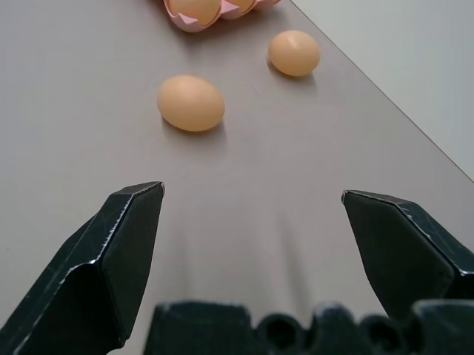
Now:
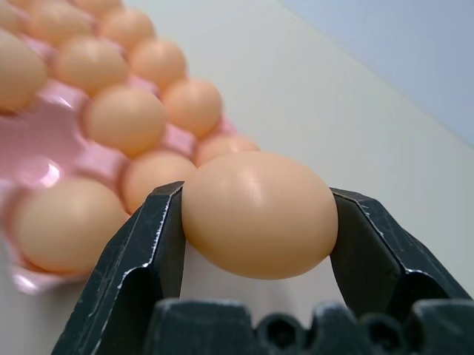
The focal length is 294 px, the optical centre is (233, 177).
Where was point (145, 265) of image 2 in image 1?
on the gripper
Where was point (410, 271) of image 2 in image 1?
on the gripper
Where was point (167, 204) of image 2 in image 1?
on the gripper
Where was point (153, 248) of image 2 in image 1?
on the gripper
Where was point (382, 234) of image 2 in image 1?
on the gripper
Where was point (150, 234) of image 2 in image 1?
on the gripper
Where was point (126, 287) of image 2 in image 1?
on the gripper
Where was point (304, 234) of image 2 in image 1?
out of view
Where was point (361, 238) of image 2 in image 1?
on the gripper
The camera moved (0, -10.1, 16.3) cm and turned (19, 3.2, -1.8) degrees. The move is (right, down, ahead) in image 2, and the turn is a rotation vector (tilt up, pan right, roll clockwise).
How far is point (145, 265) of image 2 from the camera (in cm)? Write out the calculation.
In image 1: it moves with the camera, so can't triangulate
Estimated depth ≈ 5.9 cm
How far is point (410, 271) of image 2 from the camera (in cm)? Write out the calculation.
In image 1: it moves with the camera, so can't triangulate
Estimated depth ≈ 5.9 cm
